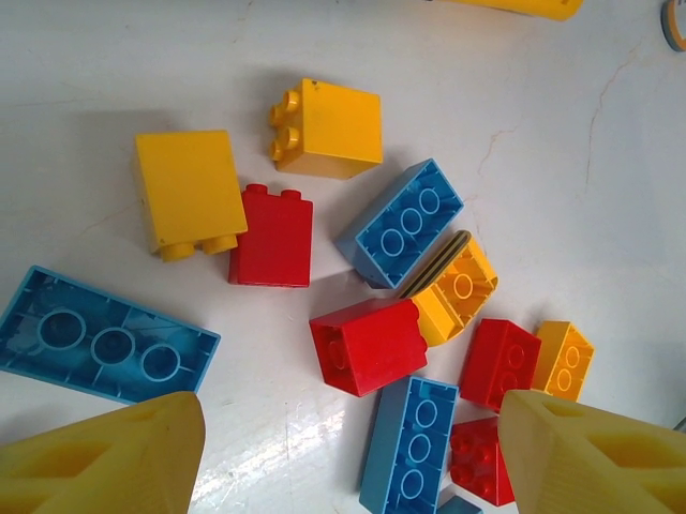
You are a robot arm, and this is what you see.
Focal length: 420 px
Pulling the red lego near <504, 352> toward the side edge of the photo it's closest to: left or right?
right
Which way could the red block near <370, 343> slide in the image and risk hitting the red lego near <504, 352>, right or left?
right
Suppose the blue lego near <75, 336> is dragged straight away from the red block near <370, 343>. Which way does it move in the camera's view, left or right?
left
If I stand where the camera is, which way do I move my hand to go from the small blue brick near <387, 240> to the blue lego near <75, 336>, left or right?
left
